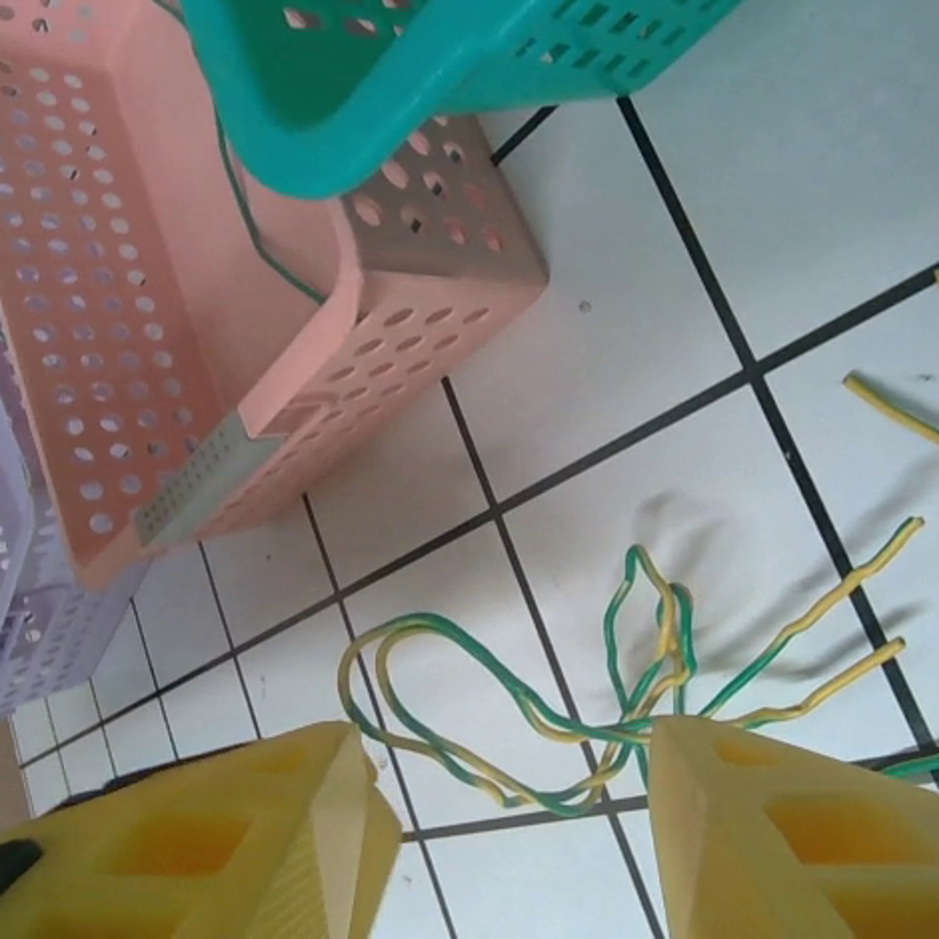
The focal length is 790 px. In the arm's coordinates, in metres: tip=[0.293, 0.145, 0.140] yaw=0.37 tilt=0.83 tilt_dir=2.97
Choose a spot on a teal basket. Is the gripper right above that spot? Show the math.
Teal basket: pixel (322, 68)
Where the gripper would land: (868, 579)
Gap right in the image: about -0.082 m
Gap up in the image: about 0.113 m
Image right, in the arm's axes = (cos(yaw), sin(yaw)) = (cos(0.37), sin(0.37)) = (0.932, 0.362)
Image up, in the arm's axes = (-sin(yaw), cos(yaw)) = (-0.362, 0.932)
Move = gap right * image right + gap up * image up = -0.082 * (0.932, 0.362) + 0.113 * (-0.362, 0.932) = (-0.117, 0.076) m
New position = tip + move = (0.293, 0.145) + (-0.117, 0.076) = (0.176, 0.221) m
Length of the move = sqrt((-0.117)^2 + 0.076^2) = 0.140 m
Lined up (within 0.02 m)? 0.140 >= 0.02, so no
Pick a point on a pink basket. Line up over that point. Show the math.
Pink basket: pixel (194, 390)
Where the gripper would land: (868, 579)
Gap right in the image: about -0.293 m
Gap up in the image: about 0.052 m
Image right, in the arm's axes = (cos(yaw), sin(yaw)) = (cos(0.37), sin(0.37)) = (0.932, 0.362)
Image up, in the arm's axes = (-sin(yaw), cos(yaw)) = (-0.362, 0.932)
Move = gap right * image right + gap up * image up = -0.293 * (0.932, 0.362) + 0.052 * (-0.362, 0.932) = (-0.292, -0.058) m
New position = tip + move = (0.293, 0.145) + (-0.292, -0.058) = (0.001, 0.087) m
Length of the move = sqrt((-0.292)^2 + (-0.058)^2) = 0.298 m
Lined up before moving (within 0.02 m)? 0.298 >= 0.02, so no
